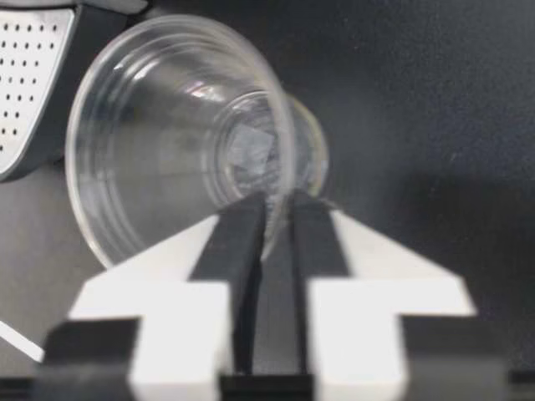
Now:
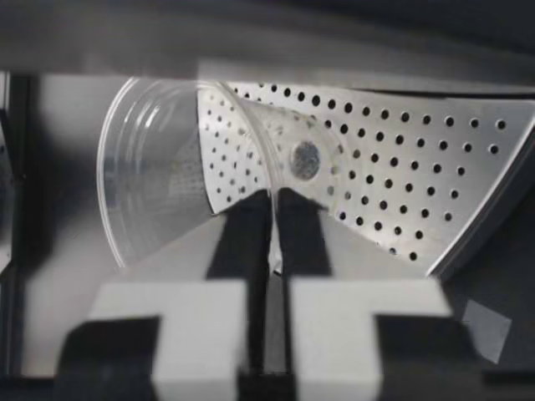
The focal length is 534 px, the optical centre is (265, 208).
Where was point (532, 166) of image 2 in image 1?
[80, 57]
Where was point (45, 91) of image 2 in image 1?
out of view
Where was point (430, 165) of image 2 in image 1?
[20, 60]
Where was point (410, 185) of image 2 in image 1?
[13, 78]
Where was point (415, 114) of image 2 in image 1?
[10, 22]
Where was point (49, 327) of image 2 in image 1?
out of view
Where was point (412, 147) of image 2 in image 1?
[10, 47]
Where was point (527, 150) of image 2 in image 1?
[68, 43]
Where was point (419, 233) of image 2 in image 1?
[18, 113]
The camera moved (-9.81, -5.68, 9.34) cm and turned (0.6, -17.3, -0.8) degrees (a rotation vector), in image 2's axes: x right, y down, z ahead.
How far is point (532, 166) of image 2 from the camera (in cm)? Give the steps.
Same point in image 1: (80, 57)
Lens distortion: small
Without the rotation = (80, 57) rotated by (-0.6, 17.3, 0.8) degrees = (250, 70)
Shift in x = 250 - 532 = -282 px
Pixels from centre = 250 - 265 = -15 px
Depth = (focal length * move right - pixels from centre * move ahead) / shift = (534 * (-9.81) - (-15) * 9.34) / (-282) = (-5238.54 - (-140.1)) / (-282) = -5098.44 / (-282) = 18.1 cm
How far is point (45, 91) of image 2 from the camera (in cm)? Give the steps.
Same point in image 1: out of view, so can't triangulate
Depth by eye ~ 51.9 cm
